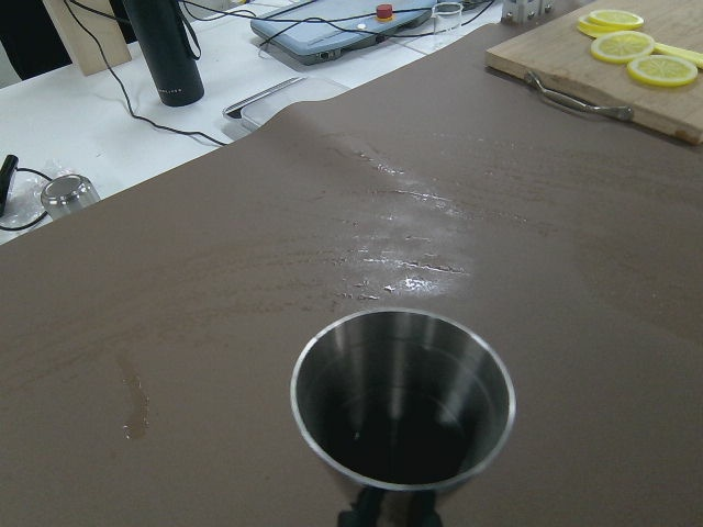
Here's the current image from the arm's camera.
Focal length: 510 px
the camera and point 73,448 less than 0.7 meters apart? Yes.
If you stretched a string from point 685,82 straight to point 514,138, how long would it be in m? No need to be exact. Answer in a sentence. The distance of point 685,82 from point 514,138 is about 0.16 meters.
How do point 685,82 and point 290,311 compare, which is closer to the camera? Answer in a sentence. Checking point 685,82 against point 290,311, the one with less depth is point 290,311.
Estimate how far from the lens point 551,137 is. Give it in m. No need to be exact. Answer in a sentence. The z-distance from the camera to point 551,137 is 0.46 meters.
